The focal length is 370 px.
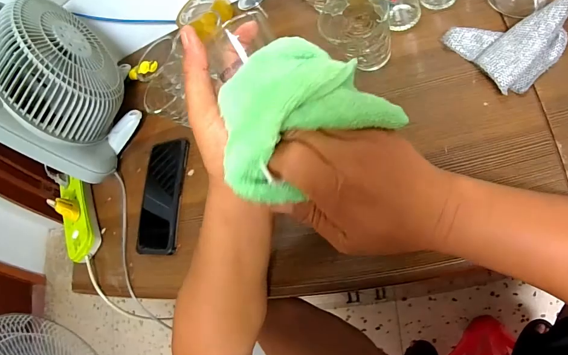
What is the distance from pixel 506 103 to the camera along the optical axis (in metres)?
0.325

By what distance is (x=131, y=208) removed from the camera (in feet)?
1.748

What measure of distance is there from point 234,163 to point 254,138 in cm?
2.0

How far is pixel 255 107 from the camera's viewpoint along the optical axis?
0.231m

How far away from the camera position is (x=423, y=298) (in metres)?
1.050

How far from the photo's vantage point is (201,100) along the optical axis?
0.883 feet

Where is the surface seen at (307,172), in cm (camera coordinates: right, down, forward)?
(1.5, -0.3, 23.5)

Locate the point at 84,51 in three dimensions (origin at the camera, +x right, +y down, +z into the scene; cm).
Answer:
(-33.1, -18.4, 51.1)

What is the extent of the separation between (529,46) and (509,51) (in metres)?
0.026

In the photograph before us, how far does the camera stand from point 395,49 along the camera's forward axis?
0.438 meters

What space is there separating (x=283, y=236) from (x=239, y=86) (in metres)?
0.214

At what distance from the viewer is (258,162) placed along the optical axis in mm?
231

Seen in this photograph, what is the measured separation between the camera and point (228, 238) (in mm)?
312

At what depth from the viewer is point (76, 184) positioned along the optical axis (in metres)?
0.596

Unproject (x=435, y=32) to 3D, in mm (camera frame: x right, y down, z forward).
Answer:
(187, -183, 413)
